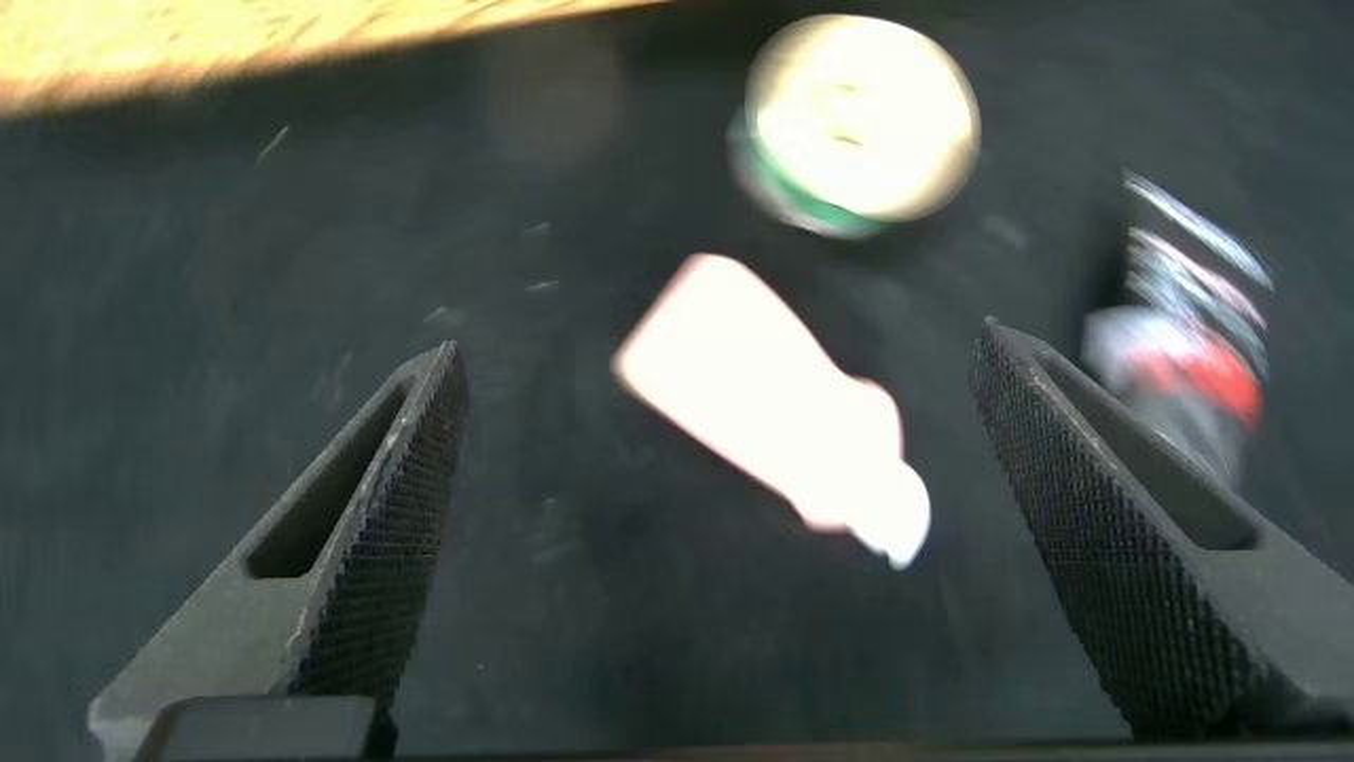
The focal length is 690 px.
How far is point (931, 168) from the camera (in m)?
0.221
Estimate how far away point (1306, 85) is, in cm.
29.0
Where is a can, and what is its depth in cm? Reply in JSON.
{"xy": [853, 134], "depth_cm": 21.9}
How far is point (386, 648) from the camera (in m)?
0.085
